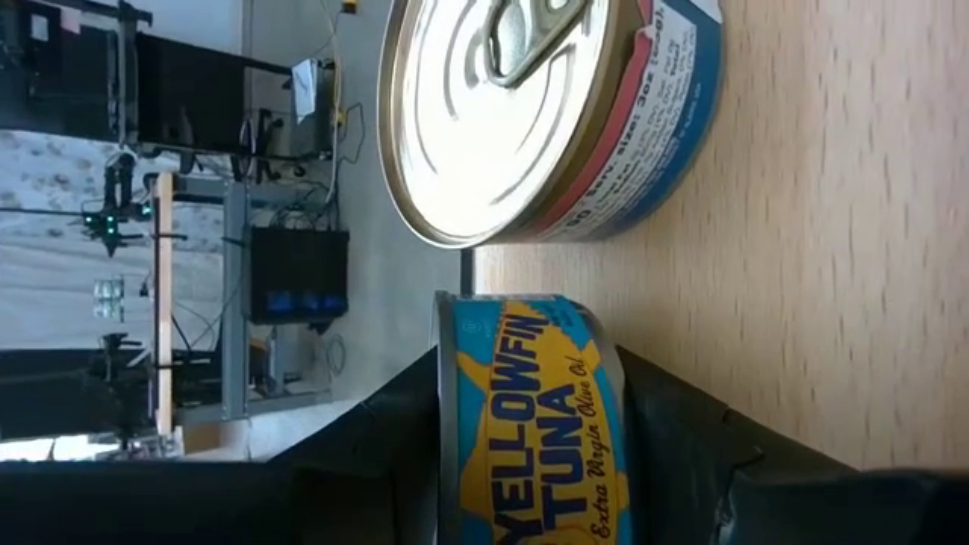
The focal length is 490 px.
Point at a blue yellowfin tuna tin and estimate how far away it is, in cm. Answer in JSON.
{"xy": [523, 432], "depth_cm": 7.5}
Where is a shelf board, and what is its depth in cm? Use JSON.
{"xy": [848, 305], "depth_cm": 8.2}
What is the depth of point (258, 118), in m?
3.186
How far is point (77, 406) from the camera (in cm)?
261.7
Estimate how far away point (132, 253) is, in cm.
258.4
